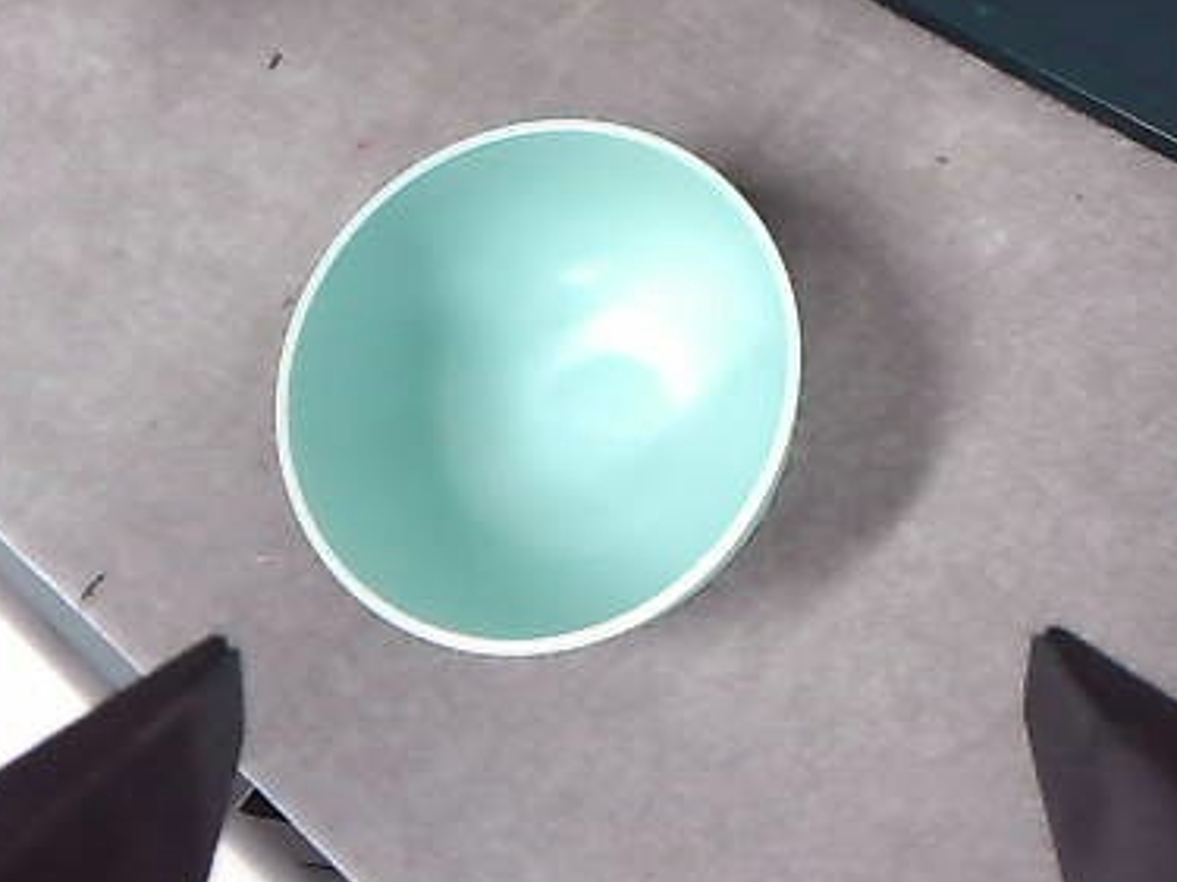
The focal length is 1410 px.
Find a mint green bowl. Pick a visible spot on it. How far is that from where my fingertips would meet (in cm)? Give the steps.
Where the fingertips would meet: pixel (645, 680), depth ~ 12.3 cm
Mint green bowl: pixel (535, 400), depth ~ 35.9 cm
Ahead = object depth - fingertip depth = 35.9 - 12.3 = 23.6 cm
Right of the fingertips ~ -2.6 cm
Down from the fingertips ~ -1.5 cm
Distance = sqrt(ahead**2 + right**2 + down**2) = sqrt(23.6**2 + (-2.6)**2 + (-1.5)**2) = 23.8 cm
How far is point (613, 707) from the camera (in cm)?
33.3
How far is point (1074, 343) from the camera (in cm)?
33.0
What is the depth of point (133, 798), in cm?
10.0
